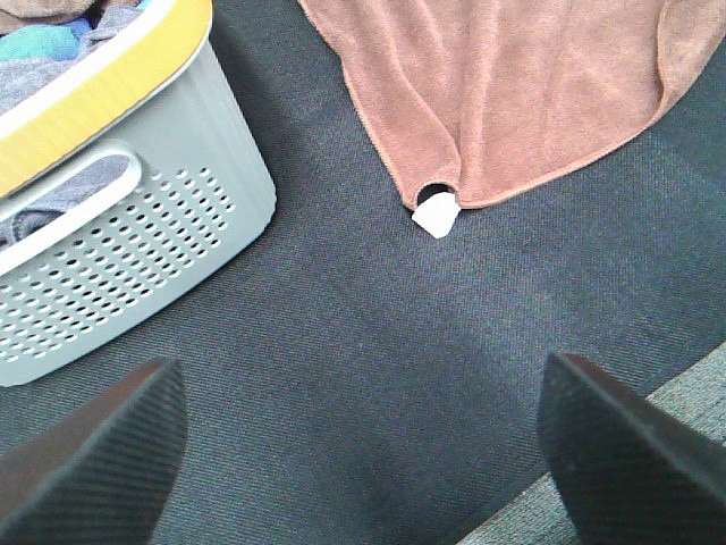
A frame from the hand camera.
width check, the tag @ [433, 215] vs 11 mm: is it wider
yes
